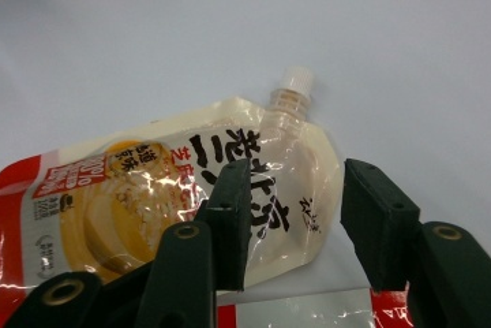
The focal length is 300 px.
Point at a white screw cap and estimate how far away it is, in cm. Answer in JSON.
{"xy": [298, 81], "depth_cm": 15.3}
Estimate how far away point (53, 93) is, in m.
0.173
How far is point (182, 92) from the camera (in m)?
0.173
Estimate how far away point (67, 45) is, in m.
0.188
